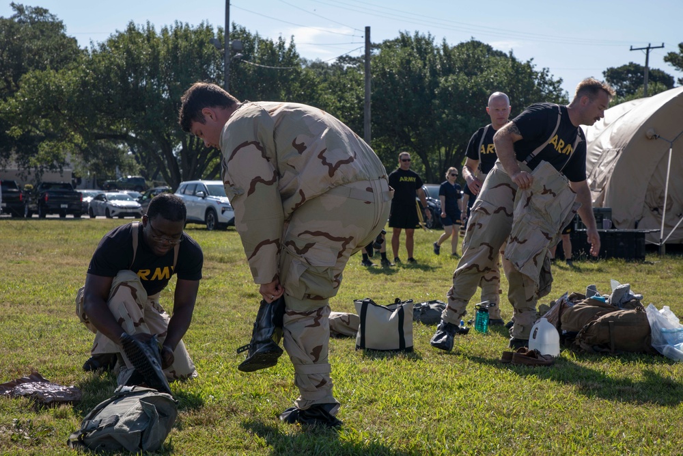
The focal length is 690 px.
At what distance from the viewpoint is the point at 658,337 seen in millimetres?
5391

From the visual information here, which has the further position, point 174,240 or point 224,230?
point 224,230

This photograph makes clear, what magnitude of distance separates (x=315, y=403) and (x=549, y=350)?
8.01 feet

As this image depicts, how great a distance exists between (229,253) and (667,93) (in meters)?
9.82

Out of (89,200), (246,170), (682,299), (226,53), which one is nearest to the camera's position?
(246,170)

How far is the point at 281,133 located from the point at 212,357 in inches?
92.7

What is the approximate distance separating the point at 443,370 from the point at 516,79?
113 ft

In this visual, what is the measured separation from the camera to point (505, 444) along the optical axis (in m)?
3.39

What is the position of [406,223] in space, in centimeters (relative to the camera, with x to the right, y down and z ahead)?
(117, -9, 1234)

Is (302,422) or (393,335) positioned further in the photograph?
(393,335)

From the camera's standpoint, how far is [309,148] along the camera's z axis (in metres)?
3.36

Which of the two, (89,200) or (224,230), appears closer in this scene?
(224,230)

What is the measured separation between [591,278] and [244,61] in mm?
28919

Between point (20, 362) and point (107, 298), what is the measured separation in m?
1.23

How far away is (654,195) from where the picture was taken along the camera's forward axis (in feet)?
47.8

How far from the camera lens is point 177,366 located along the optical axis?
14.6ft

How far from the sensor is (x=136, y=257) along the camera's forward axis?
165 inches

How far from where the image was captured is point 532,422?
371cm

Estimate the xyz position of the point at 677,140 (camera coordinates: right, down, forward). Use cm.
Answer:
(702, -182, 1437)

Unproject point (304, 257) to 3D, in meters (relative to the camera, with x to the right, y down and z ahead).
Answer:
(-0.18, 0.14, 3.38)

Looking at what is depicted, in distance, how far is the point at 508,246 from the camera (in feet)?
17.6

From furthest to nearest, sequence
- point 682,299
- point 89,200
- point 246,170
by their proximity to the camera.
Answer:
point 89,200 > point 682,299 > point 246,170

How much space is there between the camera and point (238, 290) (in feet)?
29.2
